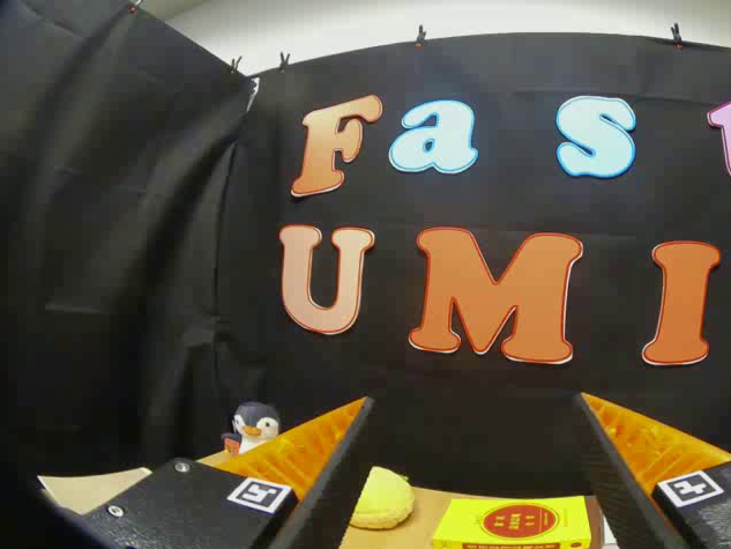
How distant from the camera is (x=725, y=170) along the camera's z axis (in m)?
0.517

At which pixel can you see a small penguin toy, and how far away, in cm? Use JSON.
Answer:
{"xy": [254, 425], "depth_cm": 70.4}

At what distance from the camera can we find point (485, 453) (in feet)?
2.368

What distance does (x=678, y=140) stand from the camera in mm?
582

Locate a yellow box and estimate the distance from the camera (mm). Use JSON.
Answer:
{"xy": [513, 524], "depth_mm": 480}

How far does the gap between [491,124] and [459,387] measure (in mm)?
716

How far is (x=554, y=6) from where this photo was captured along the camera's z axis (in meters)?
0.838

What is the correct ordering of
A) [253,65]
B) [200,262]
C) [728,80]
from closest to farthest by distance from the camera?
[728,80] < [200,262] < [253,65]

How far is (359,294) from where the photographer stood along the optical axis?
36.63 inches

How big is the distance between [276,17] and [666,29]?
68.56 inches

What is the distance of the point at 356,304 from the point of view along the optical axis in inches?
36.72

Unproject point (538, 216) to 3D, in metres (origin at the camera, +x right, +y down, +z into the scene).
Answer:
(0.364, -0.140, 0.735)

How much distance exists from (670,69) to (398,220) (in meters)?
0.860

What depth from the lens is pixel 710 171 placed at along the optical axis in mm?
538

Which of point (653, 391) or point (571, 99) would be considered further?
point (571, 99)

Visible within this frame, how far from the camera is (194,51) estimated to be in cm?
115.5

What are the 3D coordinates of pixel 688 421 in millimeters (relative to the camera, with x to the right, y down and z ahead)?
(624, 379, 513)

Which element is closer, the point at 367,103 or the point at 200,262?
the point at 367,103

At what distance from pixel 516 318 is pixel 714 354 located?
0.445 metres
